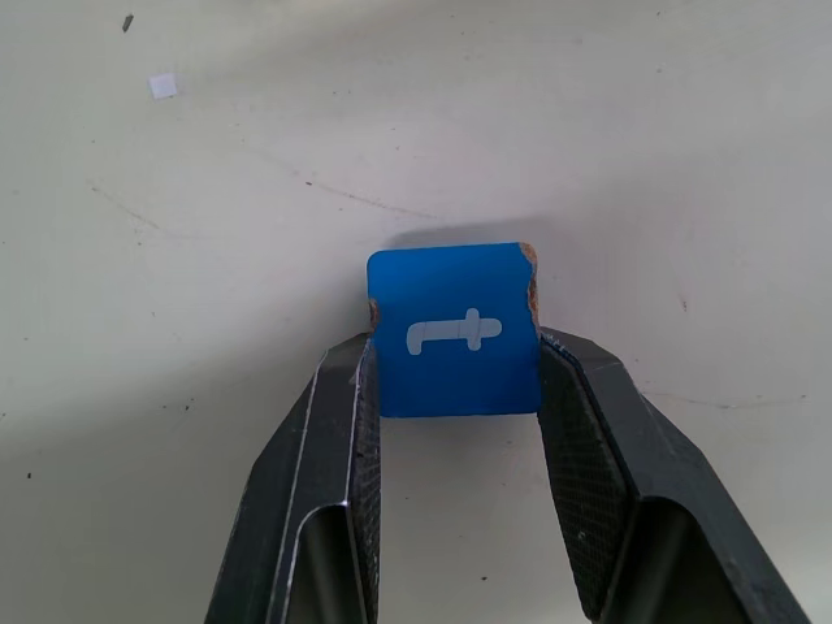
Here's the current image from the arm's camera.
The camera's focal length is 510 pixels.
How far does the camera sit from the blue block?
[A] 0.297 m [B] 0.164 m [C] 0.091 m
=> [C]
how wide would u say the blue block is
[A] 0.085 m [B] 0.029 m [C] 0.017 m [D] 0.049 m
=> [B]
